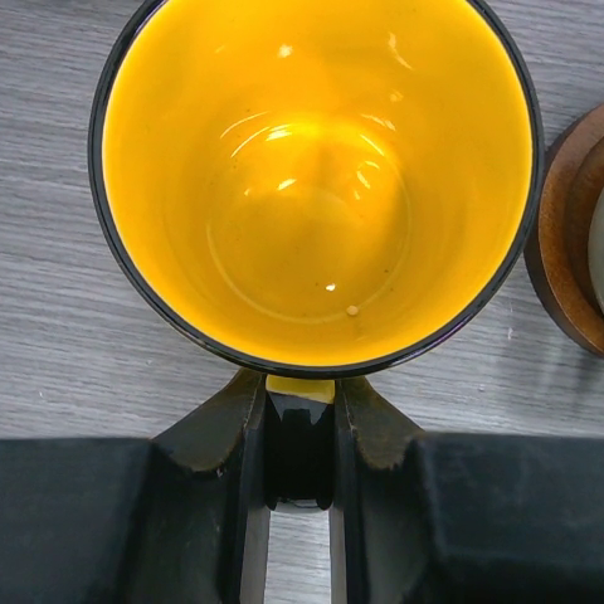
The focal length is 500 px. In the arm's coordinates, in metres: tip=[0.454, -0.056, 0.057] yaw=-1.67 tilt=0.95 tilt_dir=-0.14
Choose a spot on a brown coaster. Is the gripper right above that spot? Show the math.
Brown coaster: at (583, 157)
Spot straight below the gripper: (297, 360)
Offset right in the image: about 0.104 m
Offset up in the image: about 0.074 m
Image right, in the arm's axes = (cos(yaw), sin(yaw)) = (cos(-1.67), sin(-1.67)) = (-0.099, -0.995)
Image up, in the arm's axes = (-sin(yaw), cos(yaw)) = (0.995, -0.099)
Move = offset right * image right + offset up * image up = 0.104 * (-0.099, -0.995) + 0.074 * (0.995, -0.099) = (0.063, -0.111) m
Goal = tip + move = (0.454, -0.056) + (0.063, -0.111) = (0.517, -0.167) m
Distance to move = sqrt(0.063^2 + (-0.111)^2) = 0.128 m
Lined up (within 0.02 m)? 0.128 >= 0.02, so no
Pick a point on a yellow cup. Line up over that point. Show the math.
Yellow cup: at (313, 169)
Spot straight below the gripper: (297, 360)
Offset right in the image: about 0.003 m
Offset up in the image: about 0.058 m
Image right, in the arm's axes = (cos(yaw), sin(yaw)) = (cos(-1.67), sin(-1.67)) = (-0.099, -0.995)
Image up, in the arm's axes = (-sin(yaw), cos(yaw)) = (0.995, -0.099)
Move = offset right * image right + offset up * image up = 0.003 * (-0.099, -0.995) + 0.058 * (0.995, -0.099) = (0.057, -0.009) m
Goal = tip + move = (0.454, -0.056) + (0.057, -0.009) = (0.511, -0.065) m
Distance to move = sqrt(0.057^2 + (-0.009)^2) = 0.058 m
Lined up to begin with (within 0.02 m)? 0.058 >= 0.02, so no
